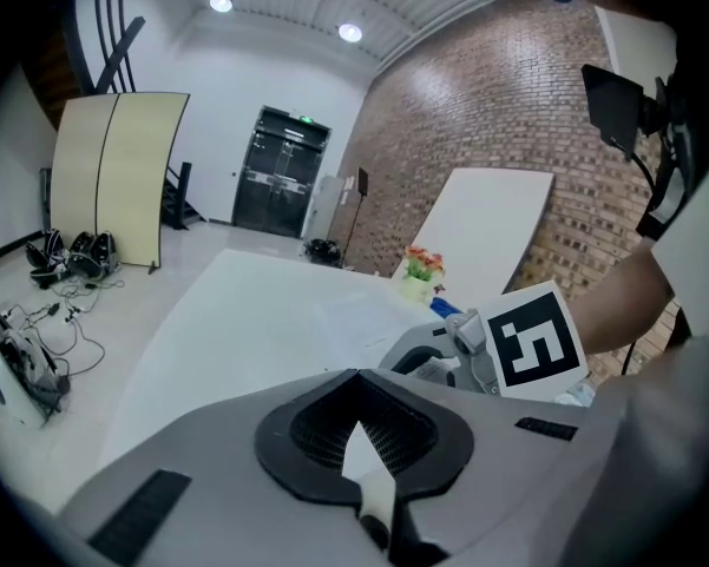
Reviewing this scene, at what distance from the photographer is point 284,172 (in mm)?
4107

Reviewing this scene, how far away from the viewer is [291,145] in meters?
3.838

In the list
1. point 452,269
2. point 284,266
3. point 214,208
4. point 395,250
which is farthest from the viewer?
point 214,208

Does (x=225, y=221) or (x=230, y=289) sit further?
(x=225, y=221)

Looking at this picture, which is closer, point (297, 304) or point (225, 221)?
point (297, 304)

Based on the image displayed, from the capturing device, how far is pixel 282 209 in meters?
4.507

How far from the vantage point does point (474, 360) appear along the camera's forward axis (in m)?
0.126

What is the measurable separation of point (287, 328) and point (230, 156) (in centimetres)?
529.1

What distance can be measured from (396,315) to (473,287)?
2.740 ft

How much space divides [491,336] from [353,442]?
174mm

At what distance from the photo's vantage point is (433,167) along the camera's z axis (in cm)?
166.2

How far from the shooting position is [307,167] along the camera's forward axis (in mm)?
4265

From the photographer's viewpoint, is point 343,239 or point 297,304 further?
point 343,239

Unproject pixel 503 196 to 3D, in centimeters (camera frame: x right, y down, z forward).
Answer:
(103.6, -60.9, 95.5)

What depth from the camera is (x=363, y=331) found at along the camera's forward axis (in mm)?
349

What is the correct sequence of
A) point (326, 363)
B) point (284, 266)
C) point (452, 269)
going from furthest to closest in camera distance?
point (452, 269) → point (284, 266) → point (326, 363)

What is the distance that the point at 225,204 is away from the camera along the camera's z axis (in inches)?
149.22

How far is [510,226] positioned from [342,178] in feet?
13.550

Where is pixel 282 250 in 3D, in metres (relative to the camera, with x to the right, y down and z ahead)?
(-1.500, -0.689, 3.543)

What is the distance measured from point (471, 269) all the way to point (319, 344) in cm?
114.5

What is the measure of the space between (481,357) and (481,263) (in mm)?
1142

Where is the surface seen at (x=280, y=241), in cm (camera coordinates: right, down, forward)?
(-184.4, -105.5, 418.1)

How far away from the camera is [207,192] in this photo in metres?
3.419
